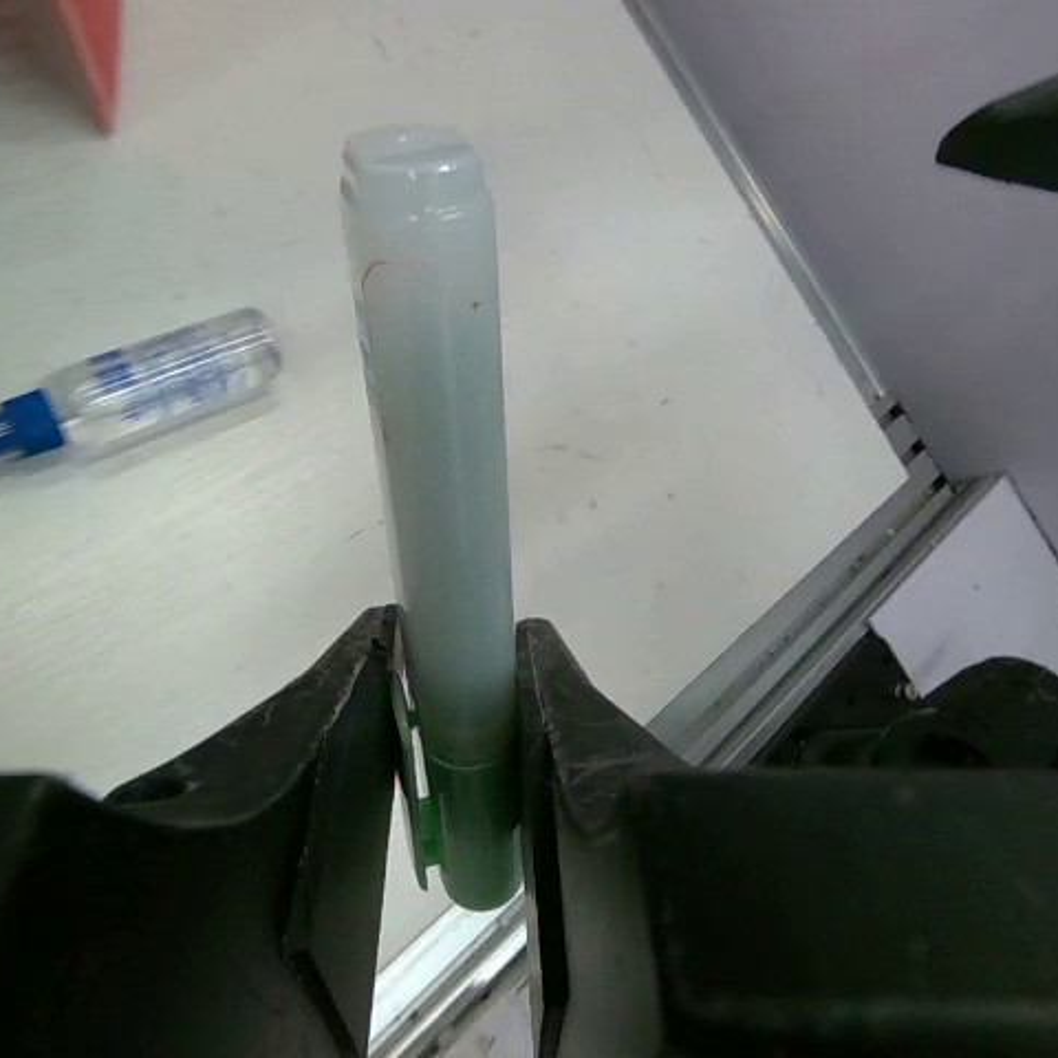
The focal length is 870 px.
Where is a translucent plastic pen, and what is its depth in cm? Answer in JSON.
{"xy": [435, 441], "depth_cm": 9.6}
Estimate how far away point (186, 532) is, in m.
0.35
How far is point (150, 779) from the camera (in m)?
0.08
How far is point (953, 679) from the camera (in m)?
0.39
